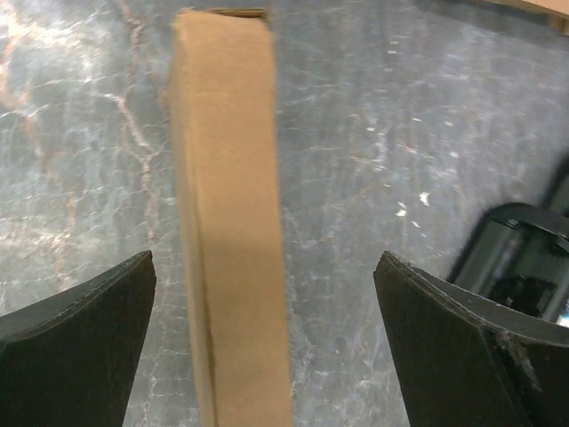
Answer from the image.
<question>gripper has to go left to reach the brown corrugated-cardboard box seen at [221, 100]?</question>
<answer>Yes</answer>
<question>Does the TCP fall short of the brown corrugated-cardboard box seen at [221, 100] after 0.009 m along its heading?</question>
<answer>Yes</answer>
